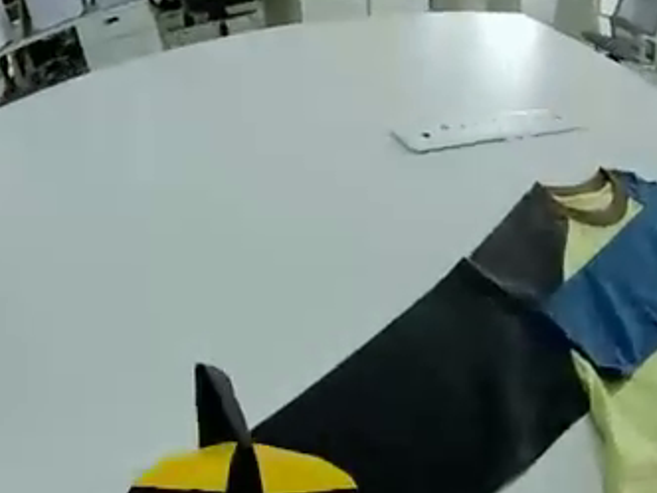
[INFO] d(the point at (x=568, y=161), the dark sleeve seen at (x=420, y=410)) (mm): 362
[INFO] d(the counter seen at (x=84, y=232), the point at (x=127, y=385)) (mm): 191
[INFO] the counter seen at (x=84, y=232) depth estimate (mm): 358
